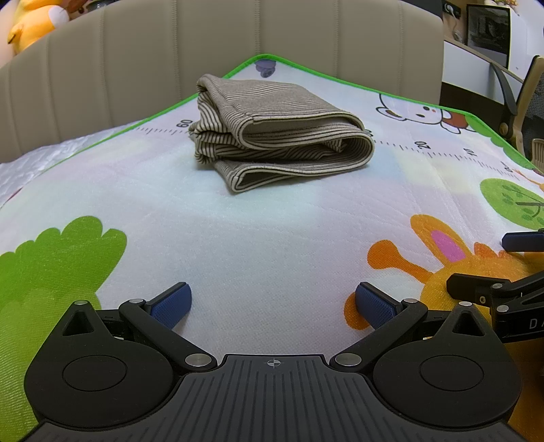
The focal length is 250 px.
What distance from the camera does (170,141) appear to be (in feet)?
1.17

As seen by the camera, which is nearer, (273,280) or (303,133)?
(273,280)

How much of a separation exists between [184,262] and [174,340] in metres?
0.10

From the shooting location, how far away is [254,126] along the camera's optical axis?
0.21 meters

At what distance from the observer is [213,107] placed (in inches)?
9.92

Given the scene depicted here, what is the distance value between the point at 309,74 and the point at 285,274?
1.732 ft

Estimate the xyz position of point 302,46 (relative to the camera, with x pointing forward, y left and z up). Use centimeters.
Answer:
(48.8, -6.6, 41.6)

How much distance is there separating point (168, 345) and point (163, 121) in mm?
447

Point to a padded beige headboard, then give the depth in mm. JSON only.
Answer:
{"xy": [135, 61], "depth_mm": 440}

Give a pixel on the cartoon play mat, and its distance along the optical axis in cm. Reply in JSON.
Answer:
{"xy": [258, 238], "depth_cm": 17.9}

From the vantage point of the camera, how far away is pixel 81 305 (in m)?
0.08

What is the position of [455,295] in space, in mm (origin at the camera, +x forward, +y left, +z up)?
(128, -113, -42)

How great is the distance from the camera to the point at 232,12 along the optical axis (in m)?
0.42

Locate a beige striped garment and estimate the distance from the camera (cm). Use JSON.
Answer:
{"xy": [279, 135], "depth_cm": 22.3}

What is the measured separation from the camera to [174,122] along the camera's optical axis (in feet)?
1.35

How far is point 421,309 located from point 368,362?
36mm

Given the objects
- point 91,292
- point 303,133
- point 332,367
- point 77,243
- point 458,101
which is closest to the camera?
point 332,367

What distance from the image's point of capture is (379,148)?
0.30m

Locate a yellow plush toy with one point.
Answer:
(34,24)

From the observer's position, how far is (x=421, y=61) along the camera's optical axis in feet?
1.70

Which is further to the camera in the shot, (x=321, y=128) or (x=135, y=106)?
(x=135, y=106)
